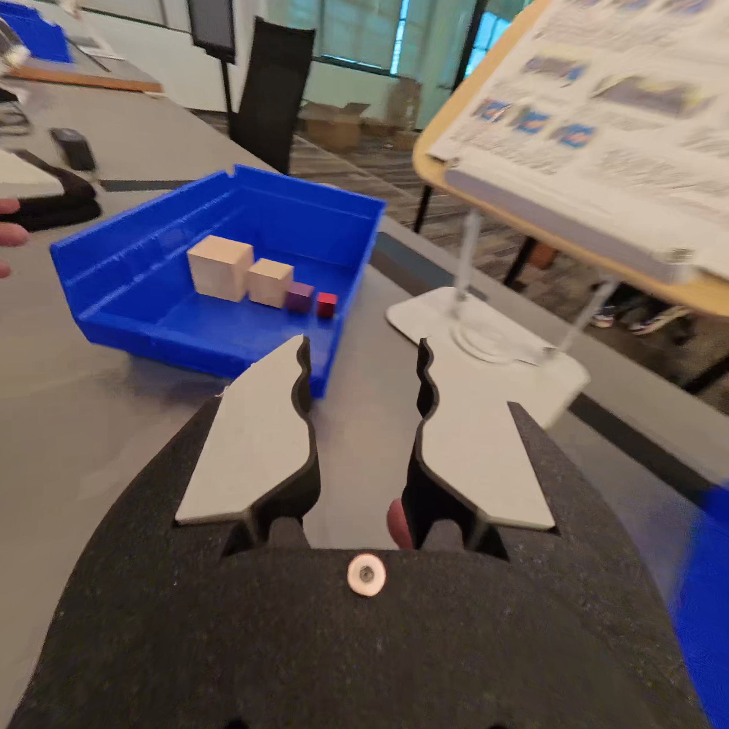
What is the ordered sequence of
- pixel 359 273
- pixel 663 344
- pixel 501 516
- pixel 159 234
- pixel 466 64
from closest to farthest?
1. pixel 501 516
2. pixel 359 273
3. pixel 159 234
4. pixel 466 64
5. pixel 663 344

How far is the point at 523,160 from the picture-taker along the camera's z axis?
277 millimetres

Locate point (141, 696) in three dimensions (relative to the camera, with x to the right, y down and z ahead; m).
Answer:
(-0.028, 0.041, 0.038)

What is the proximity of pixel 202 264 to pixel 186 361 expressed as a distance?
0.140 metres

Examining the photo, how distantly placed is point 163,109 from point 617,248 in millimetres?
1609

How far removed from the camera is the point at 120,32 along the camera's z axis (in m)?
3.290

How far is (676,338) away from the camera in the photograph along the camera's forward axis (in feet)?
6.588

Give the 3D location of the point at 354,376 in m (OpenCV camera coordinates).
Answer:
(-0.010, 0.013, 0.317)

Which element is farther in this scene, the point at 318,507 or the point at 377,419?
the point at 377,419

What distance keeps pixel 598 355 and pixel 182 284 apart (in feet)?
1.768

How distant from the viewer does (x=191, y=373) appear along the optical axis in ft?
0.931

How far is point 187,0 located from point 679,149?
1.961m

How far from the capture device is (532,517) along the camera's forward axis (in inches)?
2.43

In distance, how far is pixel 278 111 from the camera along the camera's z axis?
110.0 centimetres

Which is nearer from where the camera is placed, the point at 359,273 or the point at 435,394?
the point at 435,394

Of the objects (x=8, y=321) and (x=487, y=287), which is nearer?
(x=8, y=321)

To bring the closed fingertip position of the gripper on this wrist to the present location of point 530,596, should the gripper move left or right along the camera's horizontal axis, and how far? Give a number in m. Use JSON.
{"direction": "right", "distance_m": 0.025}

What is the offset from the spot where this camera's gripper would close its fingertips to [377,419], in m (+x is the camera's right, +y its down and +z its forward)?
(0.012, 0.062, 0.141)

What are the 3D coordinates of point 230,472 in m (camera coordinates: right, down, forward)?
(-0.030, 0.024, 0.069)

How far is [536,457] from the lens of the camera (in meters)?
0.074

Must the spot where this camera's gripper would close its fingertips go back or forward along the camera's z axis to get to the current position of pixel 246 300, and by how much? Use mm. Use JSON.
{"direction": "forward", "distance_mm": 231}

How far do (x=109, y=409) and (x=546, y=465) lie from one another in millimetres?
302

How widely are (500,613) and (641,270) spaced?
0.273 m

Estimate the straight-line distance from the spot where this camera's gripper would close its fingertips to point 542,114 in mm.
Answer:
305

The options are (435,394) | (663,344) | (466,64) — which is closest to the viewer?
(435,394)

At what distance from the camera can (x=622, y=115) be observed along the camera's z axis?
0.830ft

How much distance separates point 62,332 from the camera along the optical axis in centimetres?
29.1
